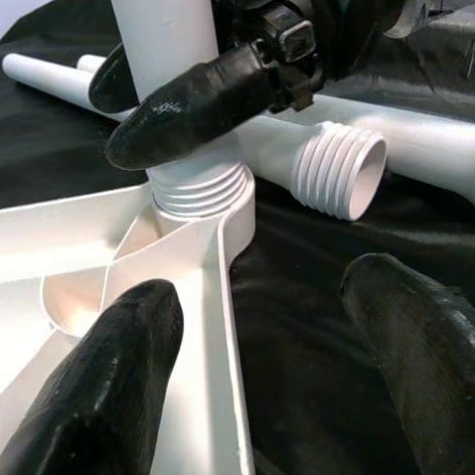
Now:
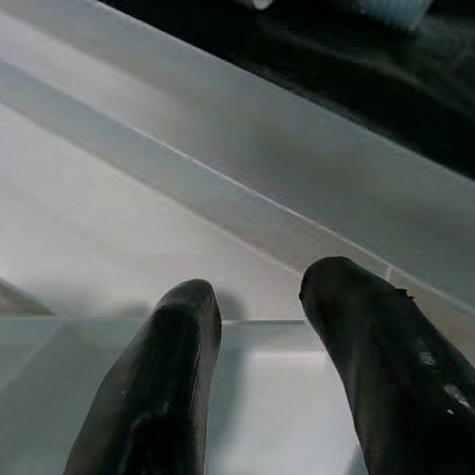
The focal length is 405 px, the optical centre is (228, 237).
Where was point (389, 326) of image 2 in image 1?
on the gripper
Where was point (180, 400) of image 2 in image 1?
on the gripper
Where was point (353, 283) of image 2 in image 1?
on the gripper
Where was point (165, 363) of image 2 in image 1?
on the gripper
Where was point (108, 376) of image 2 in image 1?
on the gripper
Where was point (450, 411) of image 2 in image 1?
on the gripper
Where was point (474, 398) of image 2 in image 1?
on the gripper
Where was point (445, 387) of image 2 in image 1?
on the gripper
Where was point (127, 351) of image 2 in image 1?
on the gripper
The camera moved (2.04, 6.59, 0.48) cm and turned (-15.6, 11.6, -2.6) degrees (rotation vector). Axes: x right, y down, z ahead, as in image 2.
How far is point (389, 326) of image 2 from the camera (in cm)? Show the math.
In image 1: it moves with the camera, so can't triangulate
Estimated depth ≈ 6.8 cm
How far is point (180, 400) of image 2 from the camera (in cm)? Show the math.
In image 1: it moves with the camera, so can't triangulate
Estimated depth ≈ 6.1 cm
